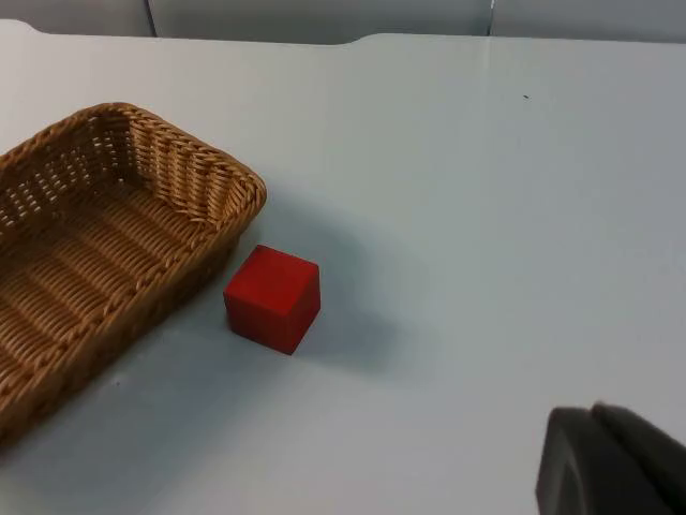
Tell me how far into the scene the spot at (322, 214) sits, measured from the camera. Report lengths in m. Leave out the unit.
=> 0.55
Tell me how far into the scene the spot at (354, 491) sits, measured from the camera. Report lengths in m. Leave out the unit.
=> 0.39
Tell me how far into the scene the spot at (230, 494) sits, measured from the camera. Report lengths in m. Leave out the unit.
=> 0.39
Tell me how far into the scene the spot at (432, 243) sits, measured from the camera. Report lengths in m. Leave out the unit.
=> 0.53
